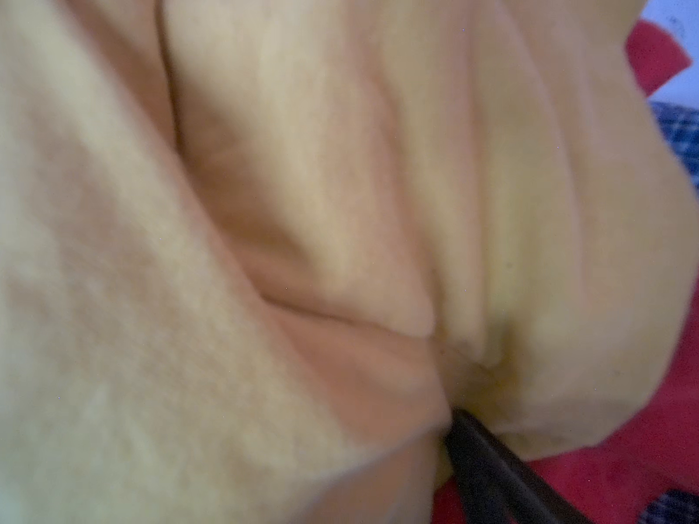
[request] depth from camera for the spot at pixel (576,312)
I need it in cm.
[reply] 7.2 centimetres
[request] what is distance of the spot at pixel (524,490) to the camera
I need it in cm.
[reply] 6.8 centimetres
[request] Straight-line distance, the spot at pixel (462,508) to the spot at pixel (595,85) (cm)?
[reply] 11.2 centimetres
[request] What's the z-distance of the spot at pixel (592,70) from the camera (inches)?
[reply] 3.0 inches
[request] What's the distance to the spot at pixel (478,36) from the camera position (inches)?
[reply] 2.5 inches
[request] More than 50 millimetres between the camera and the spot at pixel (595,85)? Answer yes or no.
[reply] yes
